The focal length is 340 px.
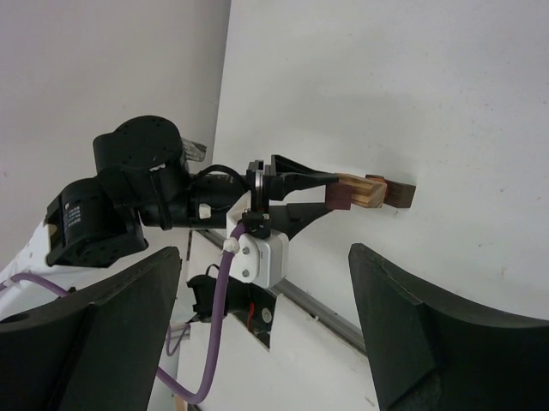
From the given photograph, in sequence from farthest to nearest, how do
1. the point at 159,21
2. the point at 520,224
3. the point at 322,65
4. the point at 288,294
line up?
the point at 159,21
the point at 288,294
the point at 322,65
the point at 520,224

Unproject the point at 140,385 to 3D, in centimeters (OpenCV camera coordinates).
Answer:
(-4.3, 5.6, 10.5)

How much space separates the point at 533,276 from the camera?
326 mm

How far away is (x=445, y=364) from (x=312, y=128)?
532 mm

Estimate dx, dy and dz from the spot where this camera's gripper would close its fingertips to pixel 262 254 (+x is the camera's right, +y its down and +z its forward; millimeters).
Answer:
(-5, 16, 103)

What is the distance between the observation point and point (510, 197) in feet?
1.117

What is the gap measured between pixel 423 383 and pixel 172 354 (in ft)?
3.472

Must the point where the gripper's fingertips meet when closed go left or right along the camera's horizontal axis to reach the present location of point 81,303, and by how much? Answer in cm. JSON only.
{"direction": "left", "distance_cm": 4.4}

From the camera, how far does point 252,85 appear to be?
2.334 ft

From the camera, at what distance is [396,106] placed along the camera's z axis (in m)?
0.443

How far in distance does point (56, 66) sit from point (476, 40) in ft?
2.443

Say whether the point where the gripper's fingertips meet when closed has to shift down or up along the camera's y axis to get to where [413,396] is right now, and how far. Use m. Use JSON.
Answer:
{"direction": "down", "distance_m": 0.026}

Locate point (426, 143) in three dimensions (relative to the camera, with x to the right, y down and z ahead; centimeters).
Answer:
(18.4, -7.9, 41.2)

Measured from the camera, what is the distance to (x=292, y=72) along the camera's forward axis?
0.609m

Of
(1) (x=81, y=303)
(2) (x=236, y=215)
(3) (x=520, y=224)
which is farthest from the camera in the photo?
(3) (x=520, y=224)

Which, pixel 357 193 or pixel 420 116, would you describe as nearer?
pixel 357 193

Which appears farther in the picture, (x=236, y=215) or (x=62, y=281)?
(x=62, y=281)

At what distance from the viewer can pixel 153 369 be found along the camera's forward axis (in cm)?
11.7

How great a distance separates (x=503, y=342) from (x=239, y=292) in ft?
2.211

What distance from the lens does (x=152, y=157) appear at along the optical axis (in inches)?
10.39

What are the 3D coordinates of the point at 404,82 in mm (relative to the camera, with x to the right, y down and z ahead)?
(165, -162, 434)

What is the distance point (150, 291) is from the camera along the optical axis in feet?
0.374

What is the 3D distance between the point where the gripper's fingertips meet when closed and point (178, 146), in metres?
0.157

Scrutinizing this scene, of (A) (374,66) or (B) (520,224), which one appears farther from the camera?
(A) (374,66)

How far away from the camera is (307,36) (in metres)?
0.577

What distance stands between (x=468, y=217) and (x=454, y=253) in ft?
0.147

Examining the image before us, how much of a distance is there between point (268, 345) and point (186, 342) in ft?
1.371
